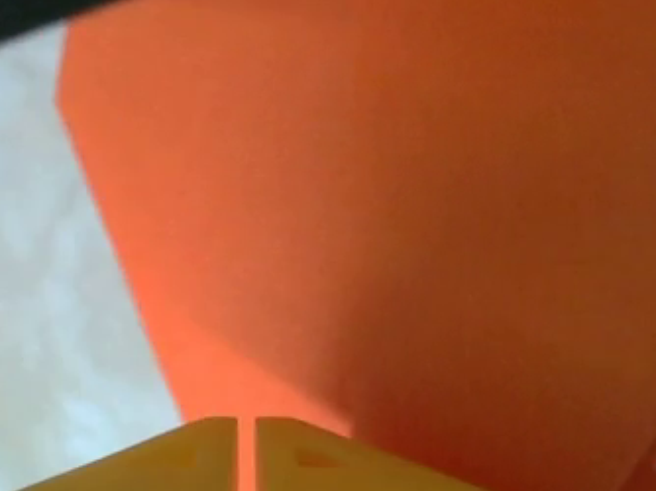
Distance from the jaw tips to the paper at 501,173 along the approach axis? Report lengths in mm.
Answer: About 7 mm
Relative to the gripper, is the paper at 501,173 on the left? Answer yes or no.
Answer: No
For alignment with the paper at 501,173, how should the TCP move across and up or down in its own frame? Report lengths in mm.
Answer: Right: 28 mm, then up: 35 mm
